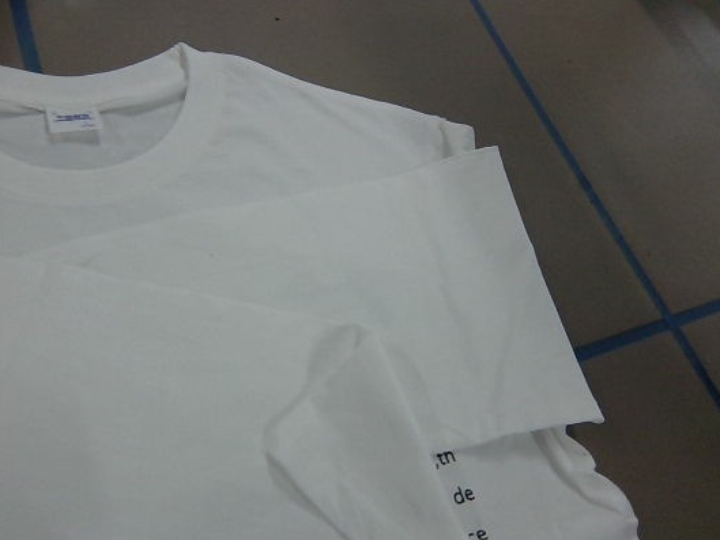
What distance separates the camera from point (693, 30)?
0.741 m

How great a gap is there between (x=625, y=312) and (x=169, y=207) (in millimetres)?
337

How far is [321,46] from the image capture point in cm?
50.2

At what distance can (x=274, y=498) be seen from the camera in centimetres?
32.1

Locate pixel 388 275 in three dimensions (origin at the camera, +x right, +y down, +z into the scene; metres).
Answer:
(0.019, 0.004, 0.417)

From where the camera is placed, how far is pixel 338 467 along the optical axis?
13.45 inches

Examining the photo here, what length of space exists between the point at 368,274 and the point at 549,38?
1.181 feet

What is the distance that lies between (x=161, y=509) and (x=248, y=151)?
0.232m

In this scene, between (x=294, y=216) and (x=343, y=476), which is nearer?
(x=343, y=476)

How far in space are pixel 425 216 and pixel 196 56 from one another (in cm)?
19.8

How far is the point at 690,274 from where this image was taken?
0.530m

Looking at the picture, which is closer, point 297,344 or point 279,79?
point 297,344

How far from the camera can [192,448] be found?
1.046 feet

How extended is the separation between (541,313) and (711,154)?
32.6 centimetres

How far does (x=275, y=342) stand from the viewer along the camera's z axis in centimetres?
36.5

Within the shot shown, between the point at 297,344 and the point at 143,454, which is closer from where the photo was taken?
the point at 143,454

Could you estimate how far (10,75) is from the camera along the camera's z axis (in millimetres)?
384

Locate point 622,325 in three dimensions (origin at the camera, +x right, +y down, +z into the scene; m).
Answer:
(0.193, 0.041, 0.474)

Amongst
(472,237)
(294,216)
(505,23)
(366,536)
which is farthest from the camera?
(505,23)

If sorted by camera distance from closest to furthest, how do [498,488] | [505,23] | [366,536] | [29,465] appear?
[29,465] → [366,536] → [498,488] → [505,23]

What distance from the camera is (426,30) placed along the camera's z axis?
1.842 feet

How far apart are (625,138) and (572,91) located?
64mm

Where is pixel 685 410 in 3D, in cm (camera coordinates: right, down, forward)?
(22.9, 9.9, 45.6)
